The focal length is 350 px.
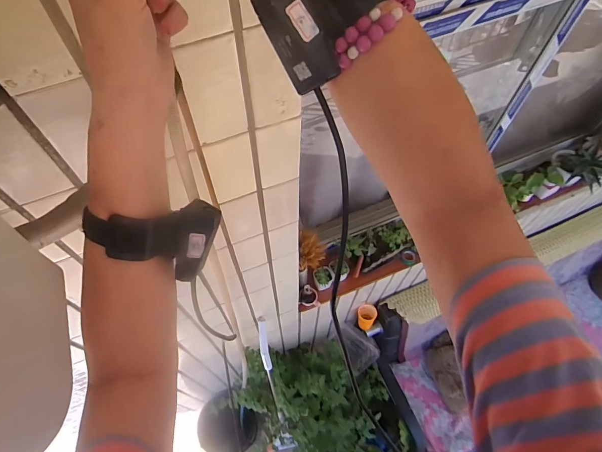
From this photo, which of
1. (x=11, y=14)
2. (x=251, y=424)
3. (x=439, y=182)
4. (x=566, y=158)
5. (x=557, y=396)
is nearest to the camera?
(x=557, y=396)

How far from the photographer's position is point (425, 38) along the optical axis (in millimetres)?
250

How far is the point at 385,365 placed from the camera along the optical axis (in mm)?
1608

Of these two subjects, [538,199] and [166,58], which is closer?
[166,58]

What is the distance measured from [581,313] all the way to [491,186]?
2189 mm

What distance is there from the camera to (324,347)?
5.152 ft

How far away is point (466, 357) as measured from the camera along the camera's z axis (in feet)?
0.801

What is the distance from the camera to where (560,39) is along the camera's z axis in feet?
3.161

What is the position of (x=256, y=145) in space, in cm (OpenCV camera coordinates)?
(-7.4, -12.8, 56.0)

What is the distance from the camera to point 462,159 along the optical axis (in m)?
0.252

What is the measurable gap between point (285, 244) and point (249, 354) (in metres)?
0.708

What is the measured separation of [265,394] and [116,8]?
1.579 meters

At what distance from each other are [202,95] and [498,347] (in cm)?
41.3

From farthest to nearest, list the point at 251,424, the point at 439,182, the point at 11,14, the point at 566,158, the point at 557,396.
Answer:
1. the point at 251,424
2. the point at 566,158
3. the point at 11,14
4. the point at 439,182
5. the point at 557,396

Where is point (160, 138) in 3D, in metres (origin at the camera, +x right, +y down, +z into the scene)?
(-0.112, -0.069, 0.274)

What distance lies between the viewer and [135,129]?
0.252 m

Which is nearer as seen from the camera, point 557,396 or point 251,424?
point 557,396

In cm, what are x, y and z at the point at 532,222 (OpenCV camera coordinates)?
(99.7, -1.6, 162.9)

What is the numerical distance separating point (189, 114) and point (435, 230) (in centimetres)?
34.8

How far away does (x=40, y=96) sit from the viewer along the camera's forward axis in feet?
1.198

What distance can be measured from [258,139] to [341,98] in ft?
0.957

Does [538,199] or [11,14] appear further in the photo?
[538,199]

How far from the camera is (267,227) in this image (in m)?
0.765
